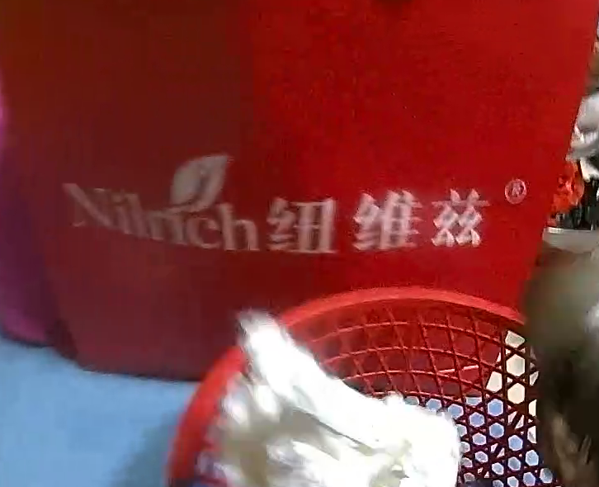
Input: Has the spot at pixel (112,177) got more than 400 mm of space between it and the camera?
Output: No
Input: Has the red basket at pixel (497,328) got more than 150 mm of space between it and the camera?
Output: Yes
Input: Has the spot at pixel (120,302) got more than 410 mm of space between it and the camera?
Output: No
Input: Has the spot at pixel (375,59) got more than 400 mm of space between it and the camera?
Output: No
Input: Has the spot at pixel (429,115) got more than 300 mm of space between it and the camera?
Output: No
Input: Has the spot at pixel (82,419) got more than 260 mm of space between it and the camera?
Output: Yes
Input: How far off is the red basket at pixel (497,328) from the spot at pixel (120,302)? In mm, please. Roughly is fine.
Output: About 219 mm
Input: How far away does the spot at pixel (485,244) sit from the point where this was shot? In mm, please. Roughly is fine.
Output: About 247 mm
